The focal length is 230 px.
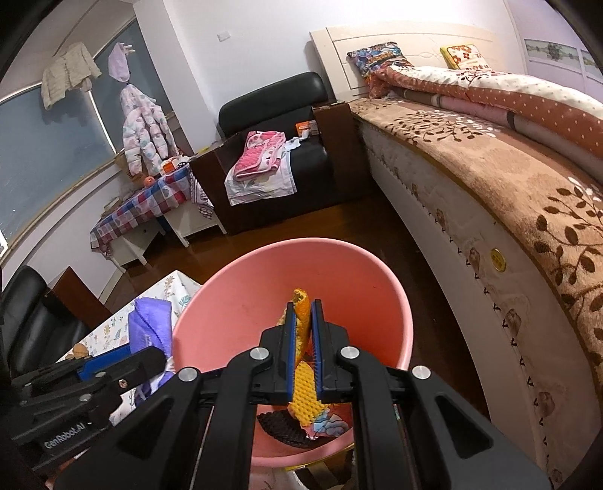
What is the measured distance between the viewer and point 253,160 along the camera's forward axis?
3.512 feet

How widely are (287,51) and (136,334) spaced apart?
1.907 meters

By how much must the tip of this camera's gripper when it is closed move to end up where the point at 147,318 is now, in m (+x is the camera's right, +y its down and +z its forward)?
(-0.113, 0.014, 0.005)

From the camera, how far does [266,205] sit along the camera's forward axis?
1.271m

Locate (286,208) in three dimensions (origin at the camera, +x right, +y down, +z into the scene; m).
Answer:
(-0.091, -0.223, 1.272)

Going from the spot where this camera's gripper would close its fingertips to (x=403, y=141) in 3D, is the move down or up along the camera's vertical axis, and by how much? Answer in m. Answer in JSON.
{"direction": "up", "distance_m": 0.330}

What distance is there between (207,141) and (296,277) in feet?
5.851

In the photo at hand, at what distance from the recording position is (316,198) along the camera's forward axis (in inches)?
48.53

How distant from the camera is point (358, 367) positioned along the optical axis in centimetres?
7.1

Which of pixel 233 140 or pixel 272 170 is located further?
pixel 233 140

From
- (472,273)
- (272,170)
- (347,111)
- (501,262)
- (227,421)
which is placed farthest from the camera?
(272,170)

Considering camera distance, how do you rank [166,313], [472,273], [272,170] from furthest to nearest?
[272,170], [472,273], [166,313]

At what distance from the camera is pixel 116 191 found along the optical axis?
1736 millimetres

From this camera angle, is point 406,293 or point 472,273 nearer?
point 472,273

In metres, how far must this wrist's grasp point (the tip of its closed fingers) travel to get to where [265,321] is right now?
0.187

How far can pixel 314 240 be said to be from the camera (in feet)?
0.800

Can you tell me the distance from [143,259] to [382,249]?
6.002 feet

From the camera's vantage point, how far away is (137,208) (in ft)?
4.196

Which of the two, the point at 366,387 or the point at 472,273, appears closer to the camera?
the point at 366,387

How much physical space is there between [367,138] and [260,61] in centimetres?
114.0

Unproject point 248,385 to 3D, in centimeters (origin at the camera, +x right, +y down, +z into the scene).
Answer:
(-1.7, 4.3, 6.3)

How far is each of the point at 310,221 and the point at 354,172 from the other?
1.149ft

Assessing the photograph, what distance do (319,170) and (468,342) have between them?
3.241 feet

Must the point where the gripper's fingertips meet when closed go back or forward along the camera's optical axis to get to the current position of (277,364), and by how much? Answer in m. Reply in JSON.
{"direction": "back", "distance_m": 0.054}

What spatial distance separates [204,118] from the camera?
149.9 cm

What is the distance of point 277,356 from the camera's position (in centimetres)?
7.9

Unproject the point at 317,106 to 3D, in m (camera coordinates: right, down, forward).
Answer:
(0.099, -0.929, 1.310)
